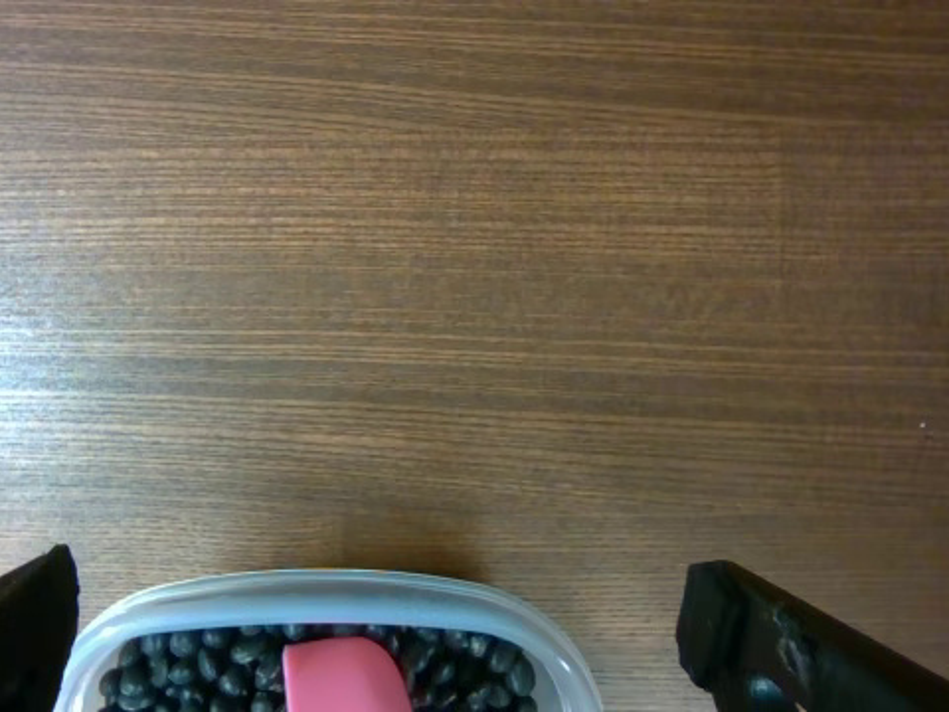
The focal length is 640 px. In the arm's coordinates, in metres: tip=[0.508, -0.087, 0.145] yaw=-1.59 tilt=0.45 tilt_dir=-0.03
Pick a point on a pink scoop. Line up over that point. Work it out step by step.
Pink scoop: pixel (345, 679)
Where the gripper would land: (387, 455)
Gap right in the picture ≈ -0.012 m
Gap up in the picture ≈ -0.057 m
Picture right, in the arm's axes = (cos(yaw), sin(yaw)) = (cos(-1.59), sin(-1.59)) = (-0.019, -1.000)
Picture up, in the arm's axes = (-sin(yaw), cos(yaw)) = (1.000, -0.019)
Move = gap right × picture right + gap up × picture up = -0.012 × (-0.019, -1.000) + (-0.057) × (1.000, -0.019) = (-0.057, 0.013) m
New position = tip + move = (0.508, -0.087) + (-0.057, 0.013) = (0.451, -0.074) m
Length of the move = √((-0.057)² + 0.013²) = 0.058 m
Already lined up (within 0.02 m)? 0.058 ≥ 0.02, so no
